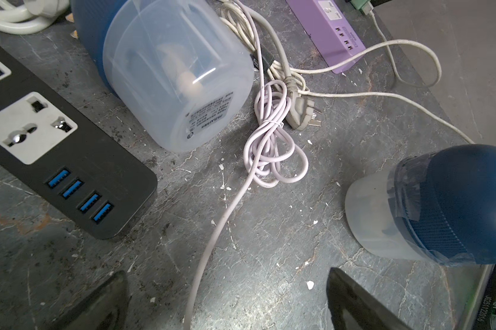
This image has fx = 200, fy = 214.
If a detector's box slid from the black power strip at (2, 108) onto the purple power strip at (329, 30) by mistake, did it slide left or right?
A. left
B. right
Answer: B
With x increasing toward the image's left edge, which of the black power strip at (2, 108) or the purple power strip at (329, 30) has the larger x?
A. the purple power strip
B. the black power strip
Answer: B
Reading the photo row by row from the bottom, which of the black power strip at (2, 108) or the purple power strip at (329, 30) would you reach first?
A. the black power strip
B. the purple power strip
Answer: A
Suppose a leash fixed at the camera lets a toy go as far as the purple power strip at (329, 30) at most. Could the toy get to the black power strip at (2, 108)?
A. yes
B. no
Answer: A
